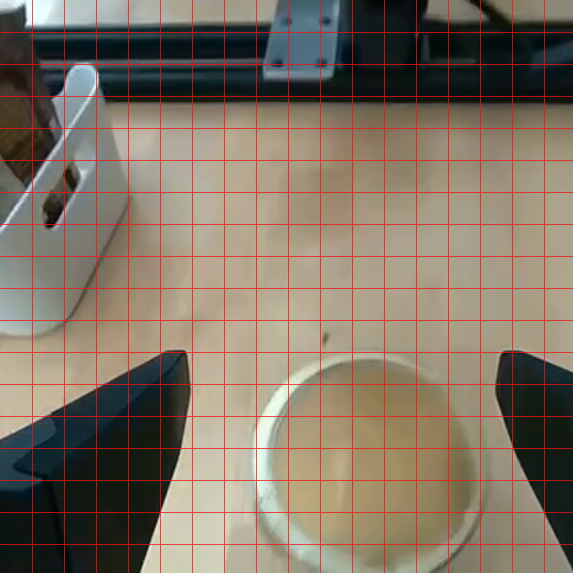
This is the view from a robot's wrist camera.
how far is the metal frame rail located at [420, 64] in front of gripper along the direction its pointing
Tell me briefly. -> 29.8 cm from the fingertips.
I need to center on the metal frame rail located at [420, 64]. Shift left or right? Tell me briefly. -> Easy: right.
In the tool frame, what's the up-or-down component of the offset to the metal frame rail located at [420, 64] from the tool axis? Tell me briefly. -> A correction of 8.2 cm up.
